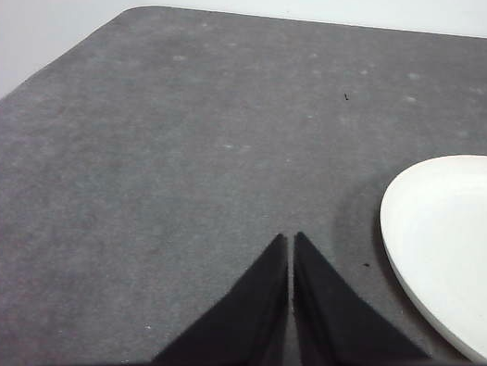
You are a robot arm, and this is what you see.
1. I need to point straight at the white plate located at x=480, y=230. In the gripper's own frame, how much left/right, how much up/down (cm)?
right 14.0 centimeters, then down 9.8 centimeters
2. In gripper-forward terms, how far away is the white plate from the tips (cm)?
approximately 16.7 centimeters
